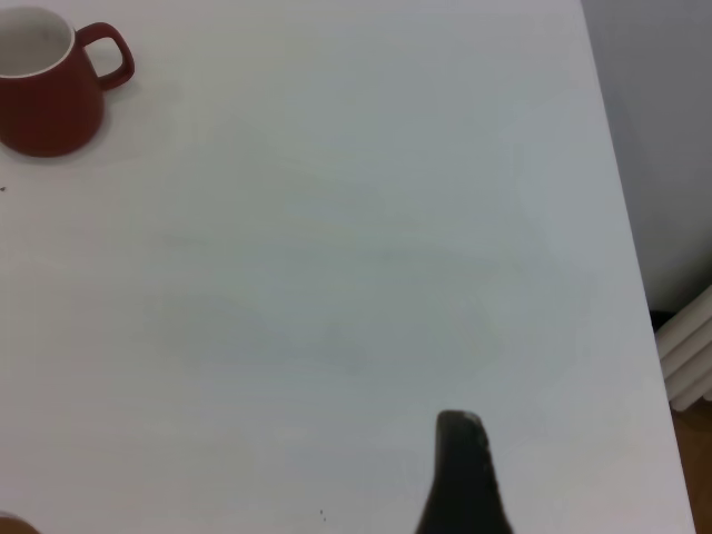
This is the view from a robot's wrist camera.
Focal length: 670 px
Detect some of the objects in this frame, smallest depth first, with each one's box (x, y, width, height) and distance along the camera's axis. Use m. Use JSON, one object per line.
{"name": "red mug", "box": [0, 7, 135, 150], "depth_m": 0.504}
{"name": "white radiator", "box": [655, 286, 57, 125], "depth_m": 1.297}

